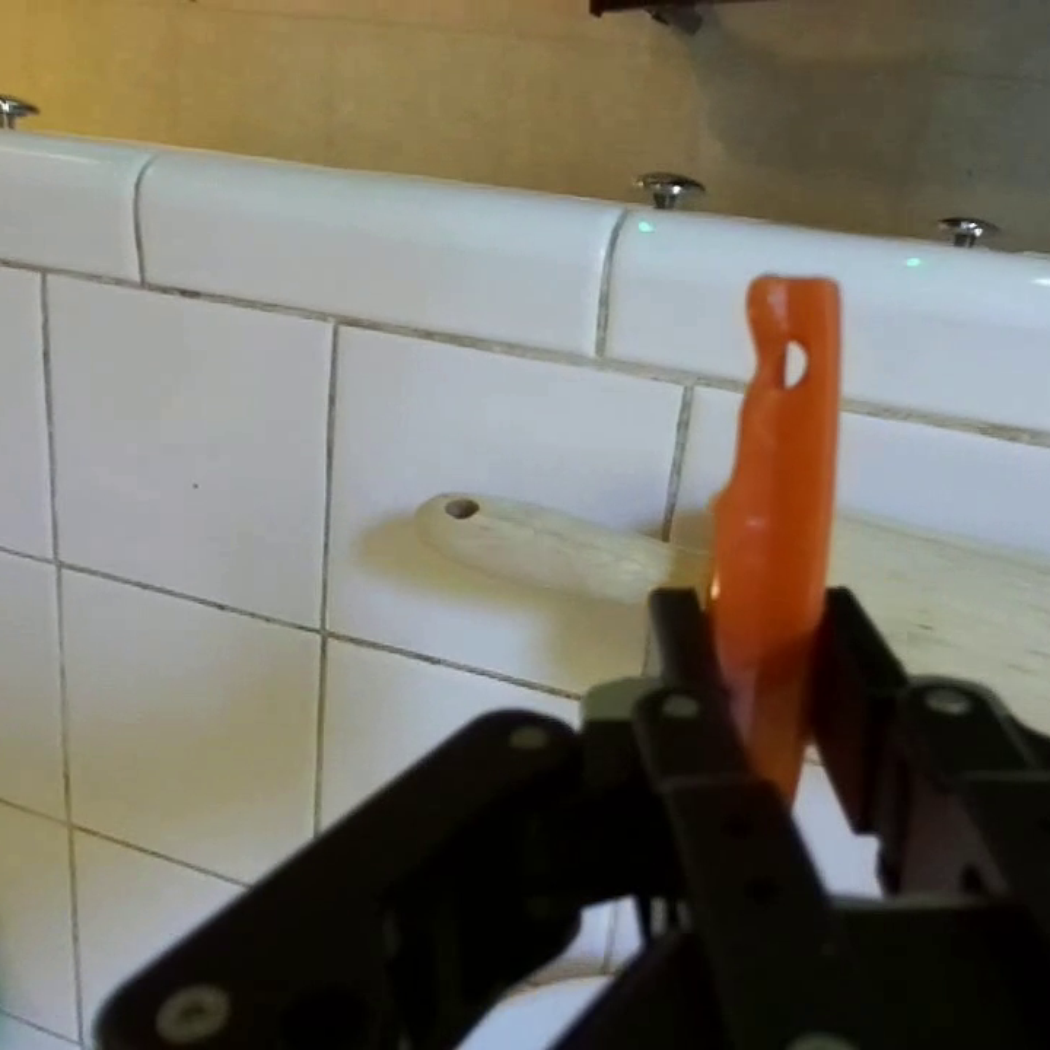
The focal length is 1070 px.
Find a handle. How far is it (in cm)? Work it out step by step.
Position in the image: (515, 541)
Opposite edges: (549, 588), (568, 516)
Size in the image = √((568 - 549)² + (588 - 516)²) = 74 px
Physical size ≈ 2.0 cm
Distance from the camera = focal length × physical size / size in the image = 1070 × 2.0 / 74 = 28.9 cm
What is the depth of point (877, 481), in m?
0.287
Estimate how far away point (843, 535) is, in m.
0.251
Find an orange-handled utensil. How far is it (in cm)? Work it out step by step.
Position in the image: (773, 508)
Opposite edges: (713, 534), (828, 540)
Size in the image = √((828 - 713)² + (540 - 534)²) = 115 px
Physical size ≈ 1.7 cm
Distance from the camera = focal length × physical size / size in the image = 1070 × 1.7 / 115 = 15.8 cm
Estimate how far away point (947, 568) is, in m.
0.242
